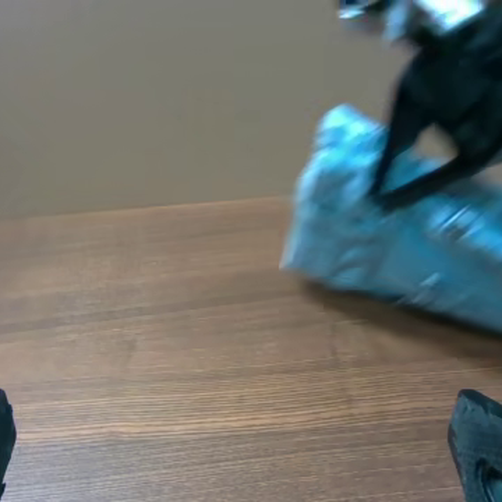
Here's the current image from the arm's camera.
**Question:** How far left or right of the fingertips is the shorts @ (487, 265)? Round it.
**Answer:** From here, 6 in to the right.

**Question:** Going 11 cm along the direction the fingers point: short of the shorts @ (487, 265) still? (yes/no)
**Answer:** yes

